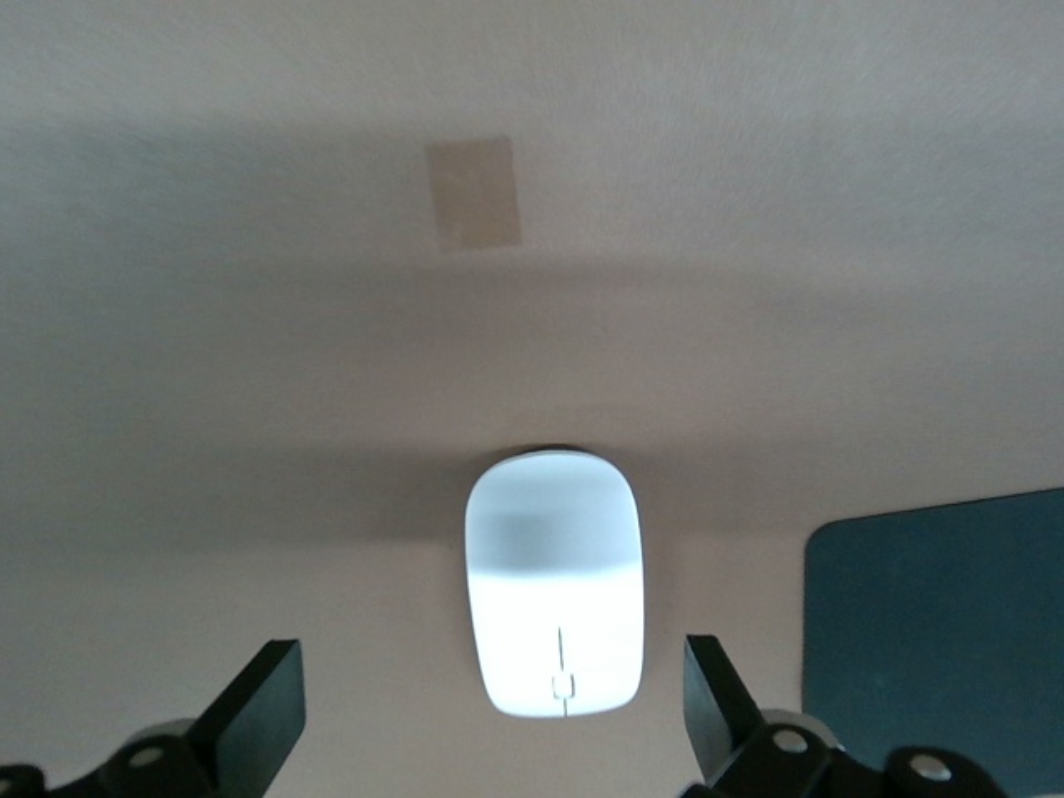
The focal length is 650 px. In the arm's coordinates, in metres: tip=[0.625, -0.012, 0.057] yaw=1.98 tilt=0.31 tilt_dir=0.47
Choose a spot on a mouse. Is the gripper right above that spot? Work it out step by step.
Mouse: pixel (552, 514)
Going straight down, the gripper lands at: (502, 537)
Gap right in the picture ≈ 0.017 m
Gap up in the picture ≈ 0.006 m
Picture right, in the arm's axes = (cos(yaw), sin(yaw)) = (cos(1.98), sin(1.98)) = (-0.398, 0.917)
Picture up, in the arm's axes = (-sin(yaw), cos(yaw)) = (-0.917, -0.398)
Move = gap right × picture right + gap up × picture up = 0.017 × (-0.398, 0.917) + 0.006 × (-0.917, -0.398) = (-0.012, 0.013) m
New position = tip + move = (0.625, -0.012) + (-0.012, 0.013) = (0.613, 0.001) m
Length of the move = √((-0.012)² + 0.013²) = 0.018 m
Lined up (within 0.02 m)? 0.018 < 0.02, so yes
